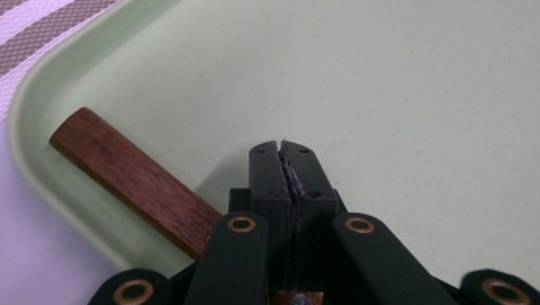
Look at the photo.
Operator: Less than 92 millimeters between the lens and the spot at pixel x=282, y=78? Answer yes or no.
Robot: No.
Operator: What is the depth value of the spot at pixel x=295, y=107? I need it in millimeters.
Robot: 131
Operator: Where along the depth axis is the spot at pixel x=509, y=130, counting from the camera? I need it in millimeters.
Robot: 143
Operator: Which one is farther, camera-wise: the spot at pixel x=224, y=47 or the spot at pixel x=107, y=138?
Robot: spot at pixel x=224, y=47
Operator: Range to the spot at pixel x=36, y=36? I need it in millimeters.
Robot: 125
Operator: Find the real distance, not the image one, between the spot at pixel x=36, y=36 and the spot at pixel x=169, y=190. I need it in millimeters.
Robot: 84
Operator: Report the point-to-point distance between the spot at pixel x=224, y=47 and the spot at pixel x=509, y=130. I need it in millimeters.
Robot: 120
Operator: What's the distance from my viewpoint to the spot at pixel x=169, y=190? I need it in millimeters.
Robot: 106
